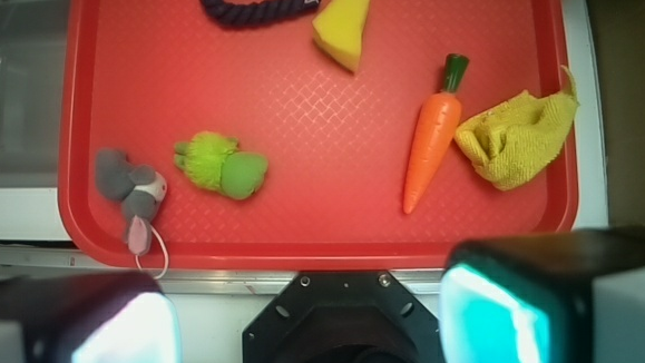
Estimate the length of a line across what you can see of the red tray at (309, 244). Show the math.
Actual size ≈ 40.2 cm
Opposite edges: (65, 86), (558, 86)
Apparent size = 558 - 65 = 493 px
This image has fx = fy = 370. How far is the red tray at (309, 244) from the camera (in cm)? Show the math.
Distance = focal length · actual size / apparent size = 370 · 40.2 / 493 = 30.2 cm
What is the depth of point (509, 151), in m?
0.254
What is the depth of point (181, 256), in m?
0.276
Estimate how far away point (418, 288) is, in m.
0.287
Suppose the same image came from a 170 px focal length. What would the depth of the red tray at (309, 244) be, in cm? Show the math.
Distance = focal length · actual size / apparent size = 170 · 40.2 / 493 = 13.9 cm
